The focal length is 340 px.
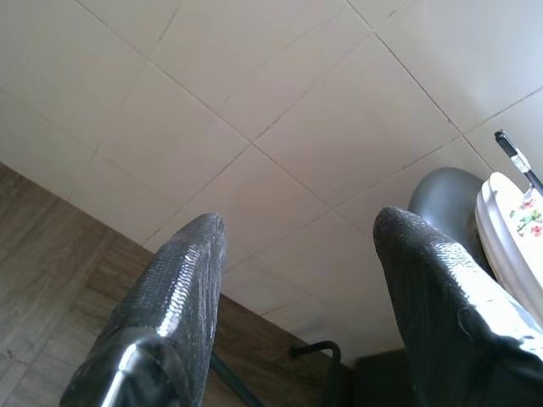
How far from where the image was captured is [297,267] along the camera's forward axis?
2.508ft

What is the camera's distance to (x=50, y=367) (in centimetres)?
59.9

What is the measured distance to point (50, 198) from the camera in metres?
0.729

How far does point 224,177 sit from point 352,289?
0.403 m

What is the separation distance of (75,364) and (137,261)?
236mm

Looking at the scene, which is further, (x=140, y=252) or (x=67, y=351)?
(x=140, y=252)

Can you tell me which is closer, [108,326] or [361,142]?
[108,326]

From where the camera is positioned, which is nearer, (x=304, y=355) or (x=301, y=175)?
(x=301, y=175)

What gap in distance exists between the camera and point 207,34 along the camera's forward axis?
0.445 metres

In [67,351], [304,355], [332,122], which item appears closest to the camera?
[332,122]

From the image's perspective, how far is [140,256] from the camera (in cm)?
80.4

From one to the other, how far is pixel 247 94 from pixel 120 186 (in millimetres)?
353

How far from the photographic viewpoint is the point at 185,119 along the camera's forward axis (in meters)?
0.543

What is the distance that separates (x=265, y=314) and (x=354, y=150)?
0.572m

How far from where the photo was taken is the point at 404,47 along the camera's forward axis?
1.373 feet

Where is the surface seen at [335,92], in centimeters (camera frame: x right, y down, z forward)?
(8.9, -14.9, 46.8)

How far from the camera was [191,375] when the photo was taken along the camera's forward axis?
63 mm

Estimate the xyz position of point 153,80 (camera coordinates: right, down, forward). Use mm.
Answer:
(-176, -180, 505)

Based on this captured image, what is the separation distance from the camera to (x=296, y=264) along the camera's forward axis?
75.8cm

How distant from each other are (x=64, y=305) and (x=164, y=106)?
44.1cm

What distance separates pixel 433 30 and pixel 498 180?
195 mm

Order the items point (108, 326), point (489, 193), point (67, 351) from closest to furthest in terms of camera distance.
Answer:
point (108, 326) < point (489, 193) < point (67, 351)

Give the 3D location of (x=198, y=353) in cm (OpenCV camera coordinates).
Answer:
(-1.4, 3.0, 6.7)
